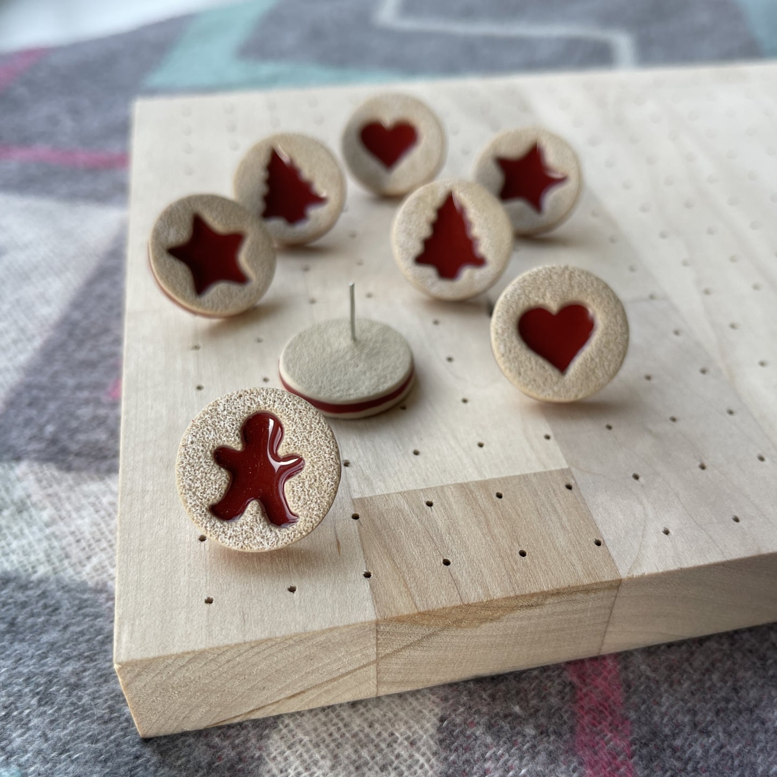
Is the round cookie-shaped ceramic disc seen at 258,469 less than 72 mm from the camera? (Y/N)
N

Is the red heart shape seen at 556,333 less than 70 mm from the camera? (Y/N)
N

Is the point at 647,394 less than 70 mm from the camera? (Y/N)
N

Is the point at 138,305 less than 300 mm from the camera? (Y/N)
Y

